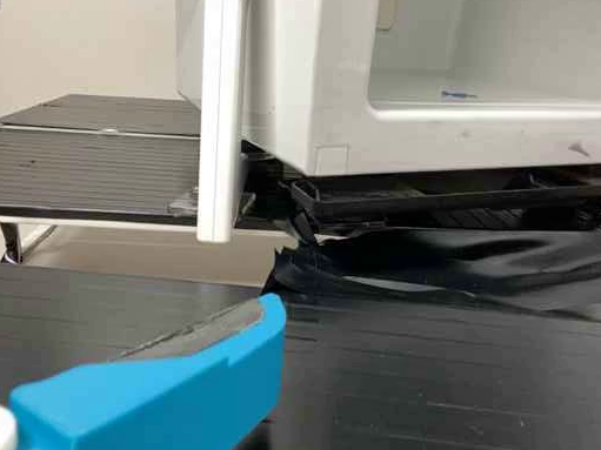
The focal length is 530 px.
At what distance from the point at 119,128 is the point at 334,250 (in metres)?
0.464

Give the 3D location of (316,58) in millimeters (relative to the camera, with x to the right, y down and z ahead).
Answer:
(8, -78, 251)

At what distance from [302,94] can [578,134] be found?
0.195 meters

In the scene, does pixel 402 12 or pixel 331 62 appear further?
pixel 402 12

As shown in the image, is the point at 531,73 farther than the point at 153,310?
Yes

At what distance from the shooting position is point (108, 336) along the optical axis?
0.219 m

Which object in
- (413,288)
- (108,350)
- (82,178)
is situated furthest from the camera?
(82,178)

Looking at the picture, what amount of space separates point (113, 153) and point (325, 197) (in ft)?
1.131

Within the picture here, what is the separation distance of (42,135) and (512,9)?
527mm

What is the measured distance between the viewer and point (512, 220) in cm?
38.9

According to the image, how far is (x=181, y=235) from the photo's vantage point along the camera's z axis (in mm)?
381

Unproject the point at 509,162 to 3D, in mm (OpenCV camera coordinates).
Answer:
(126, -37, 328)

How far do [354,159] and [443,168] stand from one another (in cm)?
6.2

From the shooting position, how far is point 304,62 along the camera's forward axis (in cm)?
25.9

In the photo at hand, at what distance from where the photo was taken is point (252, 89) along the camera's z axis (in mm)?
312

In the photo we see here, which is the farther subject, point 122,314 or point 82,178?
point 82,178

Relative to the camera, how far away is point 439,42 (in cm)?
59.2

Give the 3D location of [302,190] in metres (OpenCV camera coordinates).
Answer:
(0.001, -0.019, 0.294)

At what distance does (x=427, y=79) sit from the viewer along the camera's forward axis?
58.0 cm

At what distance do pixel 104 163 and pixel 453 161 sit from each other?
0.344 meters

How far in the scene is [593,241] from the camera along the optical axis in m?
0.355

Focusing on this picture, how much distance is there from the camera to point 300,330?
23.4cm

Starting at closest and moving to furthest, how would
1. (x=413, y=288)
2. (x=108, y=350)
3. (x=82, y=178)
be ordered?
(x=108, y=350)
(x=413, y=288)
(x=82, y=178)
